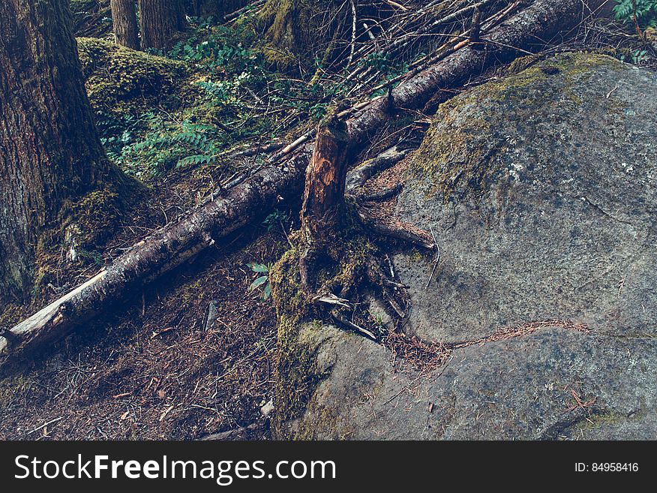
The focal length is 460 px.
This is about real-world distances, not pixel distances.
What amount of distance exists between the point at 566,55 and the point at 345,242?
379cm

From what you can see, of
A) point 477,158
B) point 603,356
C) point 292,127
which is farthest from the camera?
point 292,127

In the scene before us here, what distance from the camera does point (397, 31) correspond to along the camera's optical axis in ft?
22.6

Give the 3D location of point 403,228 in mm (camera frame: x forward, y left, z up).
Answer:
(4469, -738, 176)

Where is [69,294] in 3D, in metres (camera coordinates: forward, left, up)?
(4.42, 2.51, -0.46)

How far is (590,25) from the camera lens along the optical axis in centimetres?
609

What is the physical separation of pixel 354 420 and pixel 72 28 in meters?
4.76

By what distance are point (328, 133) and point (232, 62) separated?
391 cm

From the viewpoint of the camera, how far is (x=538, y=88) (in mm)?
4992

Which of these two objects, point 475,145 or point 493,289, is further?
point 475,145

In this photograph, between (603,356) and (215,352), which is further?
(215,352)

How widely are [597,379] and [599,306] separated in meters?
0.66

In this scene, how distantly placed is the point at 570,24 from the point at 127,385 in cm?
707

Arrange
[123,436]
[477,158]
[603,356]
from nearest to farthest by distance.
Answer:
[603,356] → [123,436] → [477,158]

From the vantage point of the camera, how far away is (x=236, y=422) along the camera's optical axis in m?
4.00

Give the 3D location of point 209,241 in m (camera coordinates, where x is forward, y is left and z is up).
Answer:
(4.78, 1.24, 0.06)

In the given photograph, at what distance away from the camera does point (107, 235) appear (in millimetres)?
4856

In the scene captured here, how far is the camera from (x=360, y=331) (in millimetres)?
3930

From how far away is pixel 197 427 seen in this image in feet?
13.0

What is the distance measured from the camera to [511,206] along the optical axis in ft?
14.1

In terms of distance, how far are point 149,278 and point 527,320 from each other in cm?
359

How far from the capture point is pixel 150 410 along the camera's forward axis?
4.09 meters

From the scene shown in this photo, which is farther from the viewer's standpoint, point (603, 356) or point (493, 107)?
point (493, 107)
